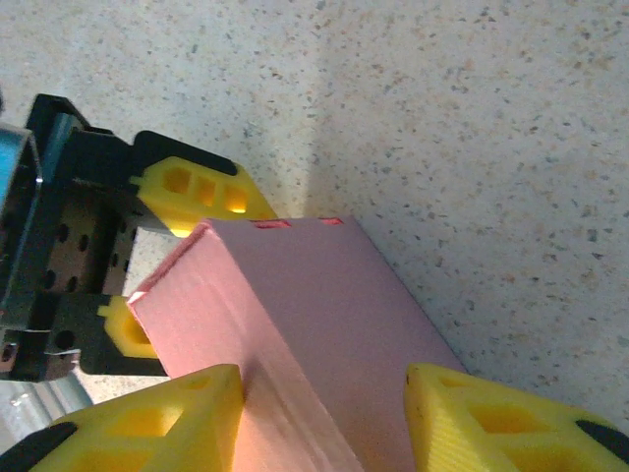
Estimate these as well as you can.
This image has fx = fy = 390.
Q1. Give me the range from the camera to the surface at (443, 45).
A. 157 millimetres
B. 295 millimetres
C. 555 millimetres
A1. A

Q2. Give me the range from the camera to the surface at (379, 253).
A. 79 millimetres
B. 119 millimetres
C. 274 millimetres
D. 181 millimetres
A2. D

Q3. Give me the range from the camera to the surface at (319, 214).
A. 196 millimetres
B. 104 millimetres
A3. A

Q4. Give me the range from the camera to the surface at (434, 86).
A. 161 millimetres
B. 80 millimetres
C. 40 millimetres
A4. A

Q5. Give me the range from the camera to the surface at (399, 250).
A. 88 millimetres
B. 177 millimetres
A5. B

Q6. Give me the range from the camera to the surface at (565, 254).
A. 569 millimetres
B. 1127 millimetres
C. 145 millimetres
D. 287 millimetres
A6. C

